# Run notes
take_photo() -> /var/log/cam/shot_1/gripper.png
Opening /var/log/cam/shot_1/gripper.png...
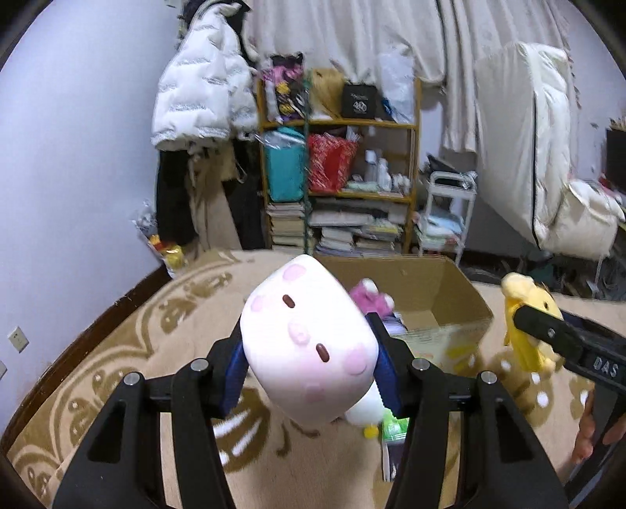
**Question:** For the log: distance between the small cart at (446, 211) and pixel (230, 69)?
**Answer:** 1141 mm.

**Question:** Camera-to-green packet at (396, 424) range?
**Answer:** 200 mm.

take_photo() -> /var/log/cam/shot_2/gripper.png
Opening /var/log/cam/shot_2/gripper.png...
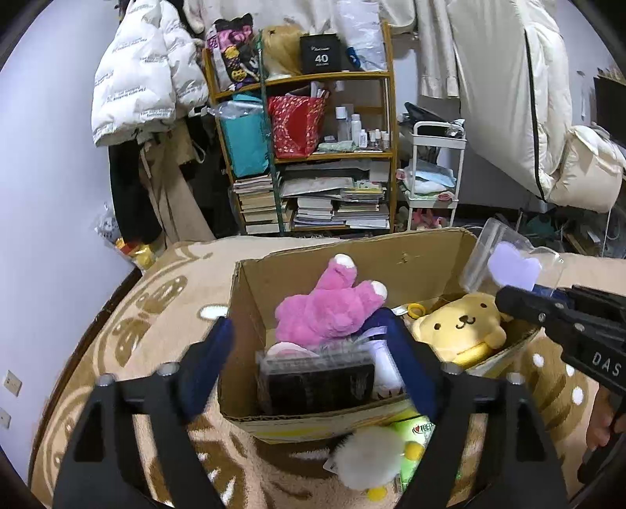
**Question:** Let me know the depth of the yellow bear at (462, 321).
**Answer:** 167 mm.

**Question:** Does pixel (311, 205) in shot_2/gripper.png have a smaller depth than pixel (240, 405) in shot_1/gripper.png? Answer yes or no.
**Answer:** No.

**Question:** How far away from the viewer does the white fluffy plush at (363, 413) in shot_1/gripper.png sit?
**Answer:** 207 mm.

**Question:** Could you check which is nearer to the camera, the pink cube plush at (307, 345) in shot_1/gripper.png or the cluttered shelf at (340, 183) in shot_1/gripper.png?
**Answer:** The pink cube plush.

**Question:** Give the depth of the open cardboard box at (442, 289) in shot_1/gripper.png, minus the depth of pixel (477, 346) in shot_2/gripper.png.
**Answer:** 198 mm.

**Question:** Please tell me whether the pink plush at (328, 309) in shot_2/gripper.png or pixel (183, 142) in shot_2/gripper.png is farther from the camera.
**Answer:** Pixel (183, 142) in shot_2/gripper.png.

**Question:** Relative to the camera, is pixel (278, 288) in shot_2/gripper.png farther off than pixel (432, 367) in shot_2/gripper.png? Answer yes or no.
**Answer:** Yes.

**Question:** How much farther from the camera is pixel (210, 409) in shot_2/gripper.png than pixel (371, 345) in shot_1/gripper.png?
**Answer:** 111 mm.

